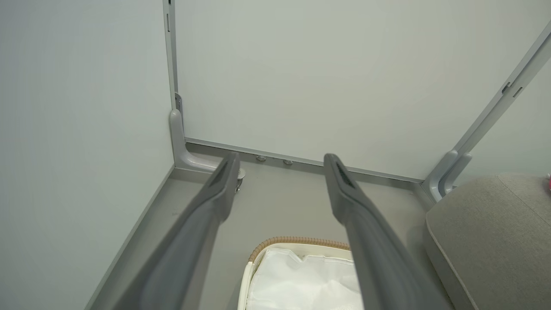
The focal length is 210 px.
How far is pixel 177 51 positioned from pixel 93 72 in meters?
0.33

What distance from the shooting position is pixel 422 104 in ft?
2.08

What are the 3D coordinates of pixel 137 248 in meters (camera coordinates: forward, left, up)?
(0.487, 0.328, -0.240)

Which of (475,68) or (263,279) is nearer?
(263,279)

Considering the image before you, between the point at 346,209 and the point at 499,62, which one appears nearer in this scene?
the point at 346,209

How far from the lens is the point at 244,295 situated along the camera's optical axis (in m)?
0.32

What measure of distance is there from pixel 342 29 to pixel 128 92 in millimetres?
493

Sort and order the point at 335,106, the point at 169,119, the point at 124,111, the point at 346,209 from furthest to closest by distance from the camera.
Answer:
the point at 335,106 → the point at 169,119 → the point at 124,111 → the point at 346,209

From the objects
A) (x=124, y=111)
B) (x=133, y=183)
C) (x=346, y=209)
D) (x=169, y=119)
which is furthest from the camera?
(x=169, y=119)

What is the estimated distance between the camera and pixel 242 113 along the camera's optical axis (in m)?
0.66

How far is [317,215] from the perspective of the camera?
67.3 centimetres

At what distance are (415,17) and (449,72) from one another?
198mm

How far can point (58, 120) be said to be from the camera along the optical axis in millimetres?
226

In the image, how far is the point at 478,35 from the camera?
0.52m

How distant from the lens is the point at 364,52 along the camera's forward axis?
0.55 meters

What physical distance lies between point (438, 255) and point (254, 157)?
64.4cm

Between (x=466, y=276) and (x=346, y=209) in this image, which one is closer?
(x=346, y=209)

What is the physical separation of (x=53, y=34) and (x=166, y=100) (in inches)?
11.33

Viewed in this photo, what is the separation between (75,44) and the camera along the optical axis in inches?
8.91

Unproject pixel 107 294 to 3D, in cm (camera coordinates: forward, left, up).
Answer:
(40.5, 34.4, -30.0)

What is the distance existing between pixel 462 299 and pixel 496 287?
3.92 inches

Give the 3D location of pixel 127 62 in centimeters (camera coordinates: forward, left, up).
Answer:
(32.4, 23.5, 13.6)

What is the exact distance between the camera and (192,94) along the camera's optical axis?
622 millimetres
